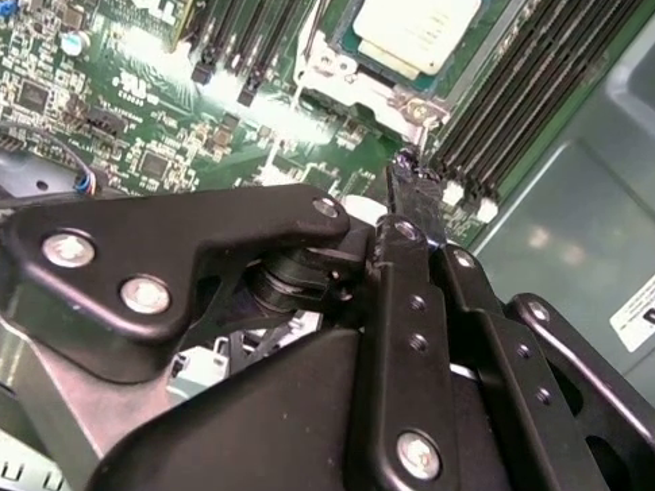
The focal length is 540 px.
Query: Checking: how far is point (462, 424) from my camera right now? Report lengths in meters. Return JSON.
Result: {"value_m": 0.082}
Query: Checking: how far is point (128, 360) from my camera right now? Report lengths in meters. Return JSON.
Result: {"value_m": 0.068}
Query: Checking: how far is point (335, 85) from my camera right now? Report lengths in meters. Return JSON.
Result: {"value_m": 0.227}
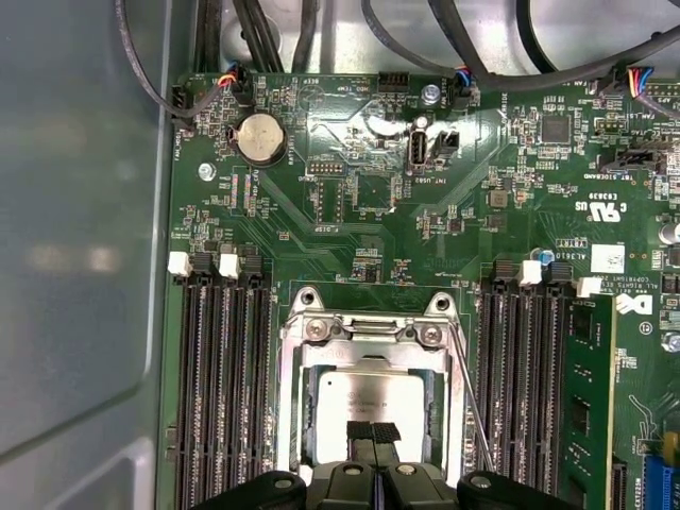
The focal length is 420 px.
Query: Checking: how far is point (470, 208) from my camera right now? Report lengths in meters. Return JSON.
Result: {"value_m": 0.174}
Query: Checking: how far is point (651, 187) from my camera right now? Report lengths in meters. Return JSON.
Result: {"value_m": 0.170}
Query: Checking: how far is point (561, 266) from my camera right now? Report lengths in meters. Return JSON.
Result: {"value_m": 0.153}
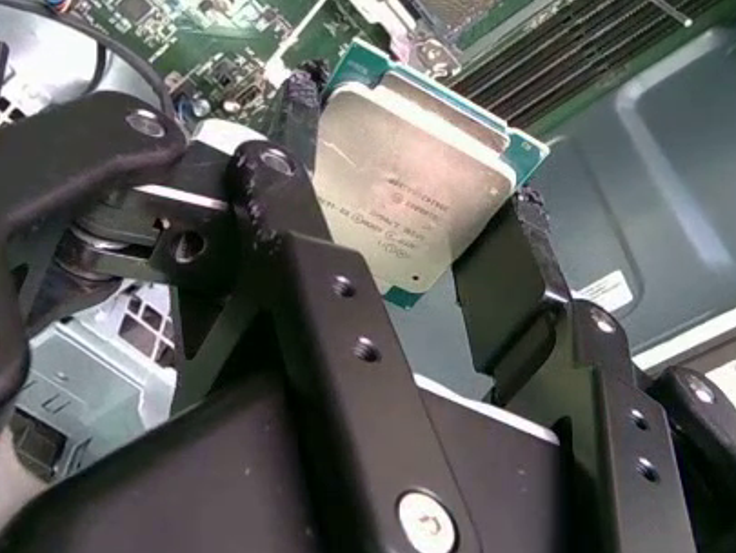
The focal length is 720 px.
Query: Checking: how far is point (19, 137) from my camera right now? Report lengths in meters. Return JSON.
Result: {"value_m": 0.087}
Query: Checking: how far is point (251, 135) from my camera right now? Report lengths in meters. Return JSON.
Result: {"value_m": 0.127}
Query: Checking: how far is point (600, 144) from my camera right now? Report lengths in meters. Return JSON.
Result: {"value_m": 0.305}
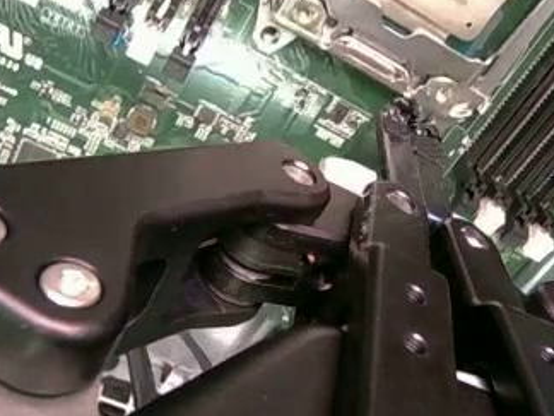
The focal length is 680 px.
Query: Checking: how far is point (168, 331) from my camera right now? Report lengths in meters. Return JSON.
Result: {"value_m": 0.105}
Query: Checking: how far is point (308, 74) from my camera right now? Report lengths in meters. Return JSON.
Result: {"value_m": 0.201}
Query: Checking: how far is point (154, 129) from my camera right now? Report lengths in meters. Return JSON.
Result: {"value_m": 0.214}
